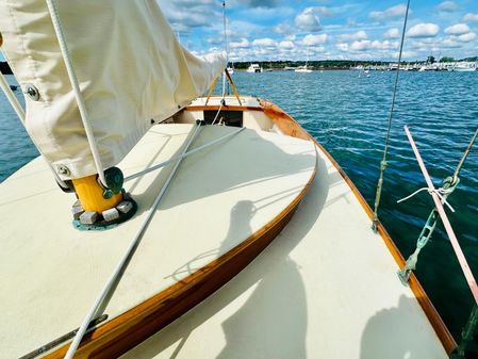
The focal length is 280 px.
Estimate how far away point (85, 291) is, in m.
0.70
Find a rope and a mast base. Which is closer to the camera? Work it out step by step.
Rope: at (437, 191), depth ≈ 73.4 cm
Mast base: at (104, 216), depth ≈ 89.3 cm
Comparison: 73.4 < 89.3
Closer to the camera: rope
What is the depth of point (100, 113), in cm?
69.6
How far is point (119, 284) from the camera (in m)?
0.72
